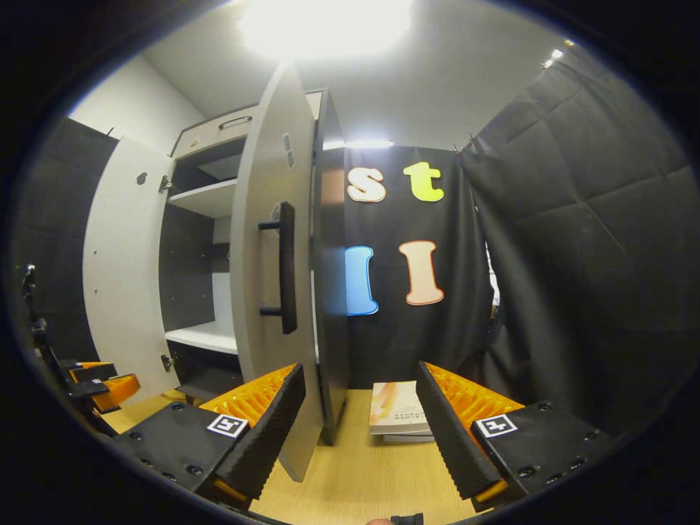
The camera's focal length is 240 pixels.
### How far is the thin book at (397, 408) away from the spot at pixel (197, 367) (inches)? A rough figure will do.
26 inches

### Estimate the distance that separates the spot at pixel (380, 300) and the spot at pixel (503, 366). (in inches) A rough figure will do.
24 inches

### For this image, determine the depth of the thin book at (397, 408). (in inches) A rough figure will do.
19 inches

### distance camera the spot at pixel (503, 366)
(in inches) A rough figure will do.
27 inches

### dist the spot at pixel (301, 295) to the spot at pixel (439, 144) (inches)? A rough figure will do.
50 inches

